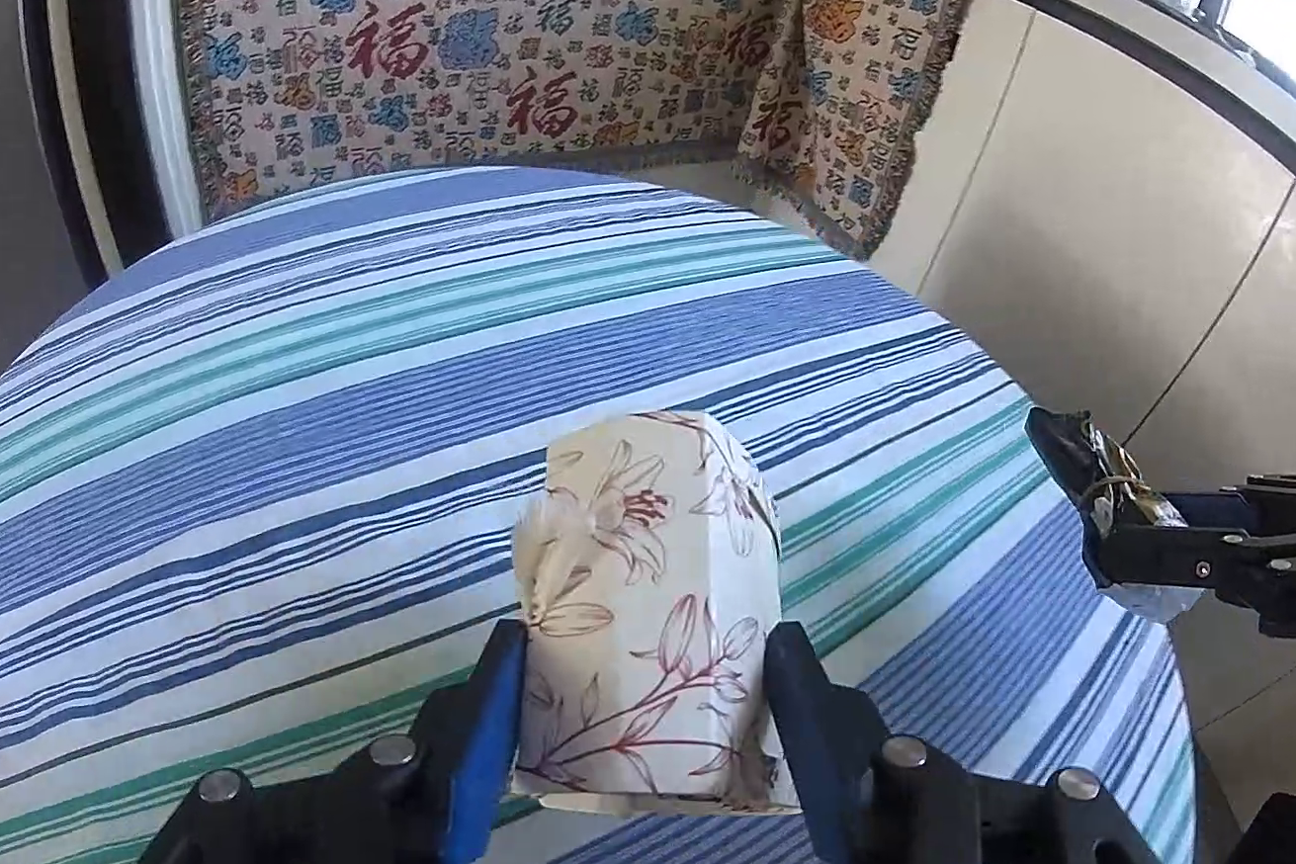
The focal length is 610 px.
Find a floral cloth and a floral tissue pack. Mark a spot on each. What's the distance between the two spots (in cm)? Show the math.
Floral cloth: at (386, 4), depth ≈ 57.0 cm
Floral tissue pack: at (648, 545), depth ≈ 11.2 cm
Offset across the image ≈ 72.1 cm
Depth offset = 57.0 - 11.2 = 45.8 cm
Total distance = √(offset across the image² + depth offset²) = √(72.1² + 45.8²) = 85.4 cm
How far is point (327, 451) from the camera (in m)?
0.22
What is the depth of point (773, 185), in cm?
102.3
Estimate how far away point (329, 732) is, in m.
0.15
